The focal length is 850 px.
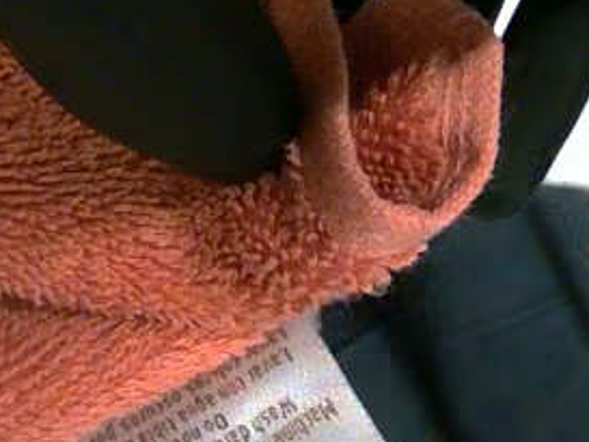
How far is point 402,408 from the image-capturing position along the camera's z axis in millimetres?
236

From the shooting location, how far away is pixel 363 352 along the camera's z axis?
24.1 centimetres

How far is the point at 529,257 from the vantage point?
24.1 centimetres

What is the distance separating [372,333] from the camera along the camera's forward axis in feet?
0.795

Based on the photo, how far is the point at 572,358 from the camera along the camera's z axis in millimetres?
233

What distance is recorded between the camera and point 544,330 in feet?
0.771

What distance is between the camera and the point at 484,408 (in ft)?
0.764

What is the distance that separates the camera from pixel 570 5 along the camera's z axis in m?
0.122
